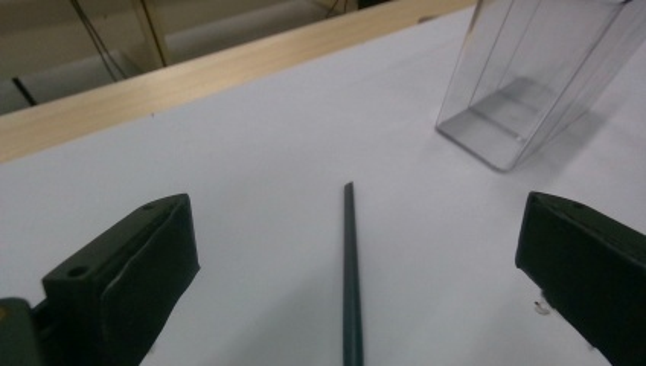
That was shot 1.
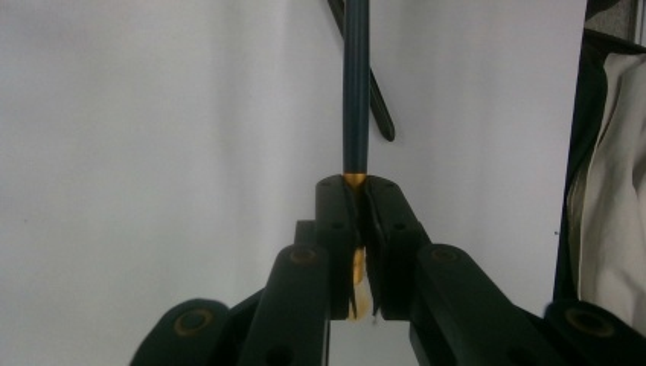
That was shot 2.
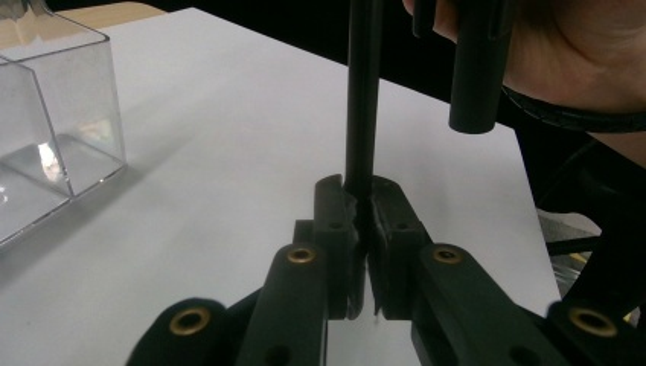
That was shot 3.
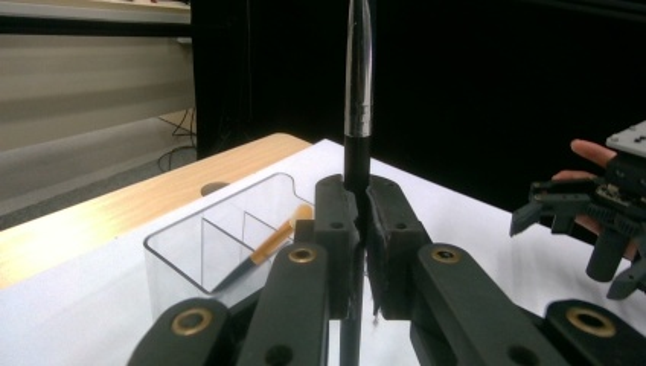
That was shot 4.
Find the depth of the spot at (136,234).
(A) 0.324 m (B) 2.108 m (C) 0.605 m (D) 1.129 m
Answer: A
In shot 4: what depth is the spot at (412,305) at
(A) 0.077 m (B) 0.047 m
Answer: A
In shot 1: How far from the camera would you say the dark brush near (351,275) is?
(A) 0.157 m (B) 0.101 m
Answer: A
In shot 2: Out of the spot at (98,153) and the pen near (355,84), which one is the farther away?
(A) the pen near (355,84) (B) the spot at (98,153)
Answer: B
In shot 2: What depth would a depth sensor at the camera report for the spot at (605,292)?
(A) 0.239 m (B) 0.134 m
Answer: A
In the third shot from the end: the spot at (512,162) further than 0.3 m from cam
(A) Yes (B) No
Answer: B
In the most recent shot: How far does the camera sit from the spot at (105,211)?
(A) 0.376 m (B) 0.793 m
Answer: A
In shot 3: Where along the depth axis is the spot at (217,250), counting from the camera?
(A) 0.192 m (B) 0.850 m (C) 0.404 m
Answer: A
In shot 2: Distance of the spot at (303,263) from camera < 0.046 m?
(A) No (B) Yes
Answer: A
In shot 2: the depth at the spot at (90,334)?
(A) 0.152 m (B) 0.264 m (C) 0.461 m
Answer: A
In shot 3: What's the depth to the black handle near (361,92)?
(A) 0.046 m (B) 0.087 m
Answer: B
